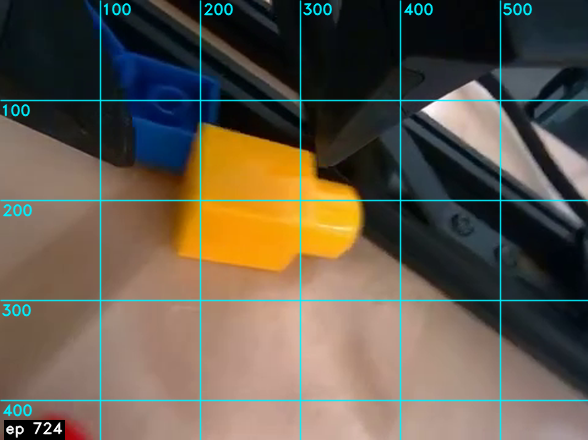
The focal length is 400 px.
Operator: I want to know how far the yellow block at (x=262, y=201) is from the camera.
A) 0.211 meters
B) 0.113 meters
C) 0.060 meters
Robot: B) 0.113 meters
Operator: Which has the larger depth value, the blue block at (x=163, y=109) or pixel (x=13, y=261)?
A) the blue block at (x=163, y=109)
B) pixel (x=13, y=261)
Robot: A) the blue block at (x=163, y=109)
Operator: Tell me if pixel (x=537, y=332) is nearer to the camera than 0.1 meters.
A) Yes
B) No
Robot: B) No
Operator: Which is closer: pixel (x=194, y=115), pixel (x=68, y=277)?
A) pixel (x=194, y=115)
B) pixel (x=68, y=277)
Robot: B) pixel (x=68, y=277)
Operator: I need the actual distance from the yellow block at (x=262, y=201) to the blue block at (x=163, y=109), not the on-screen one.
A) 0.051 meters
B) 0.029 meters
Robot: A) 0.051 meters
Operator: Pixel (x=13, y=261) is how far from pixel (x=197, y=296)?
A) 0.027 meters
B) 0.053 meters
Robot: B) 0.053 meters
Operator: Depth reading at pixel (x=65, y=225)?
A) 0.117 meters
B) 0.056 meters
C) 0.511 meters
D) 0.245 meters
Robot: A) 0.117 meters
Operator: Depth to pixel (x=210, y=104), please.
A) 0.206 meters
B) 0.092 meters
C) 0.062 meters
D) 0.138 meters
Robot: D) 0.138 meters
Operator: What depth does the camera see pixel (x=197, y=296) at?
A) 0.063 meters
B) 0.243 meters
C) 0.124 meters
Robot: C) 0.124 meters
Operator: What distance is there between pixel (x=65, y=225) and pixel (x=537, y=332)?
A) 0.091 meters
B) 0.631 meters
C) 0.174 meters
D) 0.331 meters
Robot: C) 0.174 meters
